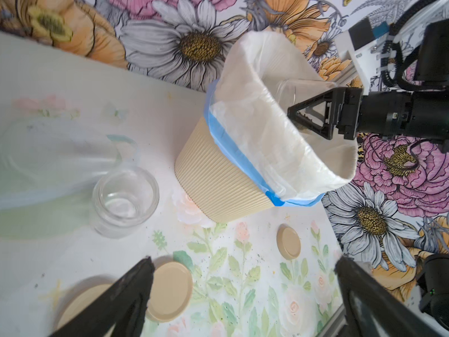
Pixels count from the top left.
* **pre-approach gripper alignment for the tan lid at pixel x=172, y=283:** left 5.2 in, down 9.3 in
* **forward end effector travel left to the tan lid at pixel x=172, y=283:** 5.6 in
